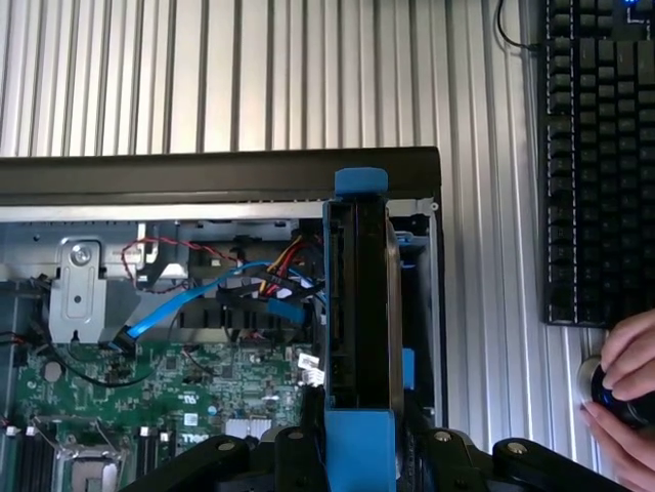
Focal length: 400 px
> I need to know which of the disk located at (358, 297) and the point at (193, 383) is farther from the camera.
the point at (193, 383)
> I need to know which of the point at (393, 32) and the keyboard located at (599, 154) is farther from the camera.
the point at (393, 32)
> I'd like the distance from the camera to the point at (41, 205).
0.27 metres
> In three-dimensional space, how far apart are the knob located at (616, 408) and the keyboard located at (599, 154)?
0.24 metres
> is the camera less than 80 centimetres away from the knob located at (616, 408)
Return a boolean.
true
